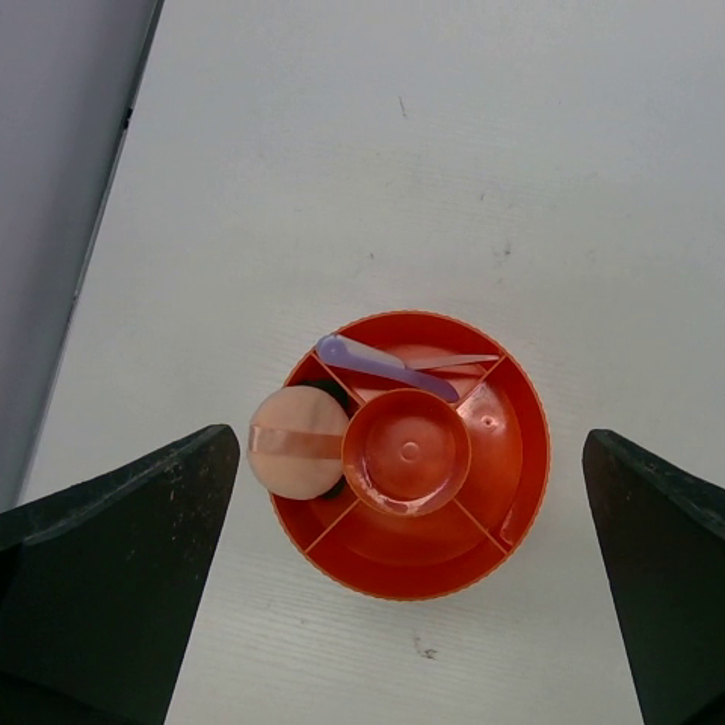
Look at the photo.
Q1. Please state whether the lilac plastic spatula located at [385, 367] is down or up from the round orange plastic tub located at [484, 506] in the image frame.
A1. up

Q2. What horizontal direction, left or right, takes the round orange plastic tub located at [484, 506] to the round pale pink puff located at [295, 441] in this picture?
A2. left

Q3. Which side of the image would the thin pale stick located at [453, 361] move toward on its way to the round pale pink puff located at [295, 441], the left or the right?
A3. left

Q4. In the image, going from the round orange plastic tub located at [484, 506] to the thin pale stick located at [453, 361], is the direction up or down?
A4. up

Q5. Answer left or right: which side of the lilac plastic spatula located at [385, 367] is the hand on in the photo?
A5. right

Q6. After a forward step of 20 centimeters, would the gripper's fingertips sit short of the lilac plastic spatula located at [385, 367]? Yes or no?
A6. no

